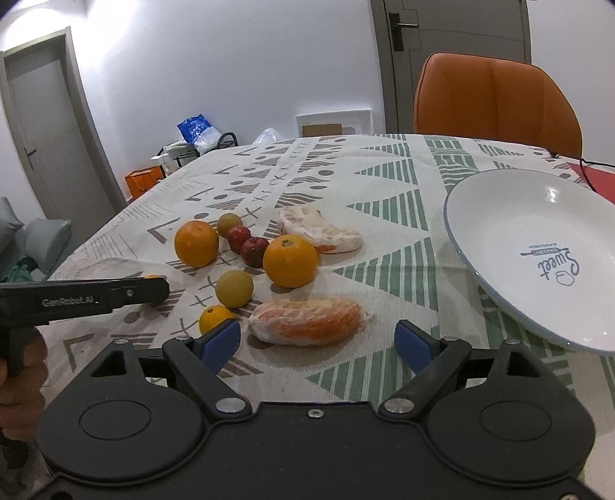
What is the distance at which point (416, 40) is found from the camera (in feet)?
3.72

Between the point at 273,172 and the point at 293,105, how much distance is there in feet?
4.69

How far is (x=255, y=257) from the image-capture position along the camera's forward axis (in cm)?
22.1

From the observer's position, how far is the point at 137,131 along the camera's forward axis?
1947mm

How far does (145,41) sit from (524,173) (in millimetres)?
2419

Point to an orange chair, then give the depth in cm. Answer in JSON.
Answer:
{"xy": [496, 100], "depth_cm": 54.1}

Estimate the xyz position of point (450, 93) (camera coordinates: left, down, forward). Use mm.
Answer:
(-311, -371, 535)

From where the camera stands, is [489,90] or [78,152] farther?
[78,152]

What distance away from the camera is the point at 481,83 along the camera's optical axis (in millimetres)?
529

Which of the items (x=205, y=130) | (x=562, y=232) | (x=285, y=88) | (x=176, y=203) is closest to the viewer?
(x=562, y=232)

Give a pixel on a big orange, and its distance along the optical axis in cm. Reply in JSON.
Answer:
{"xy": [197, 243], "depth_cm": 22.5}

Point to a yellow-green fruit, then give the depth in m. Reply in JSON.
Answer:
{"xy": [235, 289], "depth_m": 0.187}

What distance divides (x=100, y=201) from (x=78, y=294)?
2.85 metres

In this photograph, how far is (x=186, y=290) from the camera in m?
0.22

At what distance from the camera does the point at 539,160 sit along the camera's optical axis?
309mm

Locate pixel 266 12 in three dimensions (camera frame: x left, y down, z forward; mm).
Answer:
(286, -1403, 1205)

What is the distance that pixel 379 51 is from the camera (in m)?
1.23

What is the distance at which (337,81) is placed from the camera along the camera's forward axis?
141.4cm

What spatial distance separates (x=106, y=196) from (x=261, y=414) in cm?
299.2
